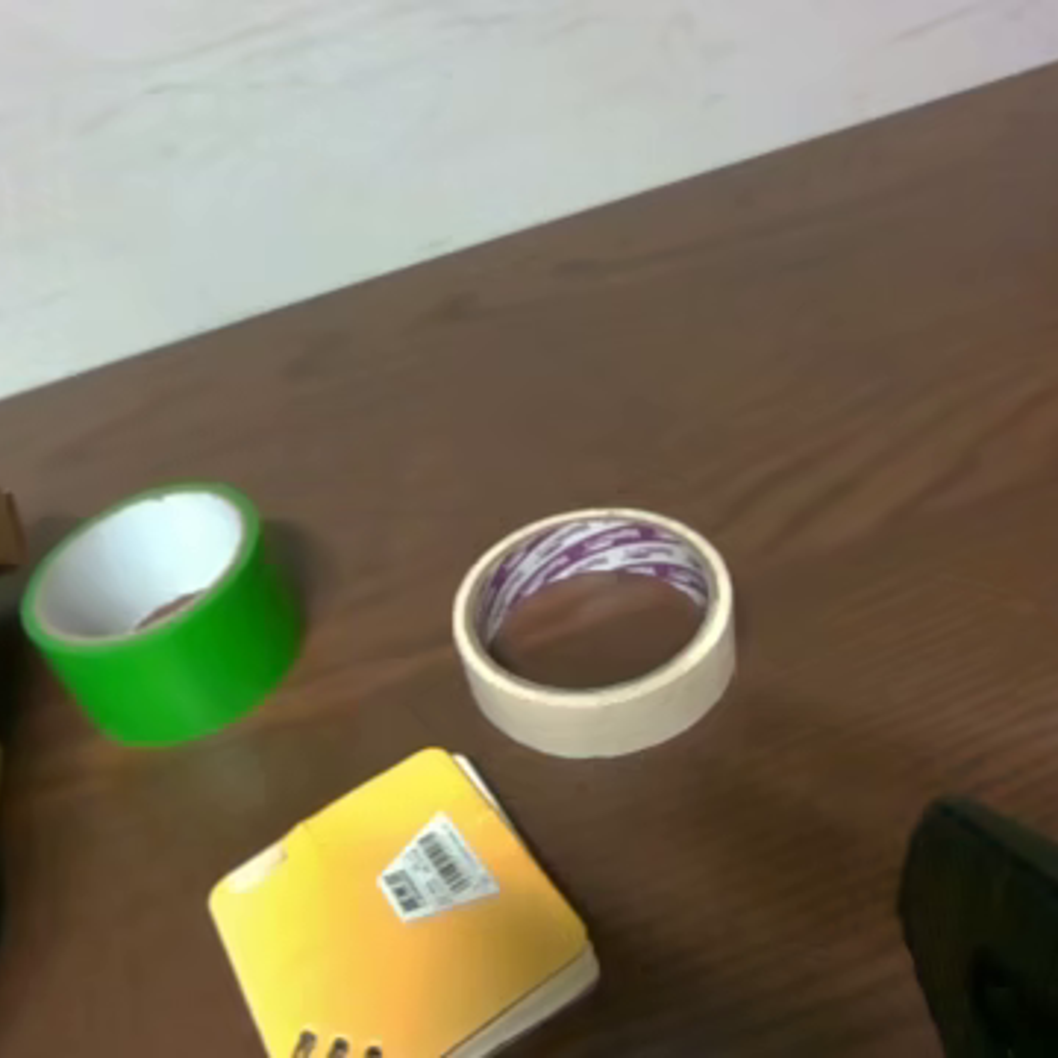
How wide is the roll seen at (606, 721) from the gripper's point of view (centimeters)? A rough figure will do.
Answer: 9 cm
